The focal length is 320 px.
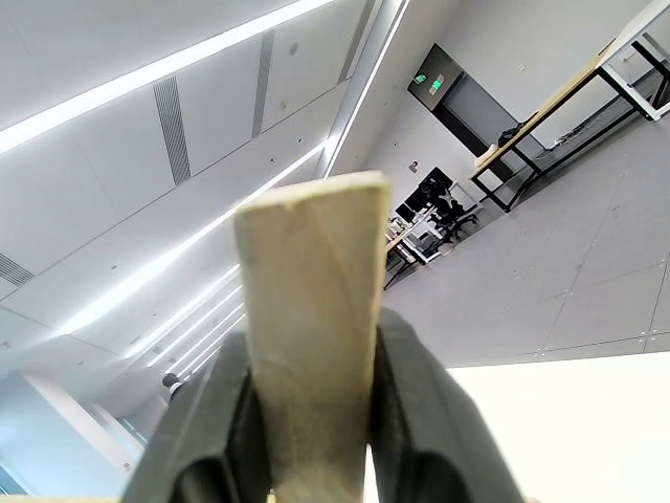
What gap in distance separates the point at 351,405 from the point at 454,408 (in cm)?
2.0

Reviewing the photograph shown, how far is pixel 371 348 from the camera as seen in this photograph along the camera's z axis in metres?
0.063

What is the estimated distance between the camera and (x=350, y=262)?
5.8cm

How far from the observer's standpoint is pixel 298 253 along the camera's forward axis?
0.188ft

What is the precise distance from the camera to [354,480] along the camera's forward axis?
7.3 cm

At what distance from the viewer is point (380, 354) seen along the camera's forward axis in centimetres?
6.8

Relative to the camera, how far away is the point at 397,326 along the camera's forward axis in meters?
0.074

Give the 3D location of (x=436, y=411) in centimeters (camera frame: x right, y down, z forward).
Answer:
(1.9, 2.5, 5.7)

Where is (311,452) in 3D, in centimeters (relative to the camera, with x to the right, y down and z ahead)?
(-0.5, 4.0, 7.1)

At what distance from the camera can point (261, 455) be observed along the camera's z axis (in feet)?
0.219

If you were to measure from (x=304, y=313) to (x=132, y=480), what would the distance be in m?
0.038

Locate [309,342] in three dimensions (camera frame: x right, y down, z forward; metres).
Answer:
(-0.005, 0.013, 0.062)

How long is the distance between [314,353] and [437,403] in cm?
2.4

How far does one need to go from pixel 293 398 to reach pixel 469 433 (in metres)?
0.034

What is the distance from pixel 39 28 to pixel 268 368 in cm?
203.2

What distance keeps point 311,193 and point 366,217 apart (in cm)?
1.1

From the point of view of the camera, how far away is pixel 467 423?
0.057 meters

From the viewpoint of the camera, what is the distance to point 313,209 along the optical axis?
0.183 feet
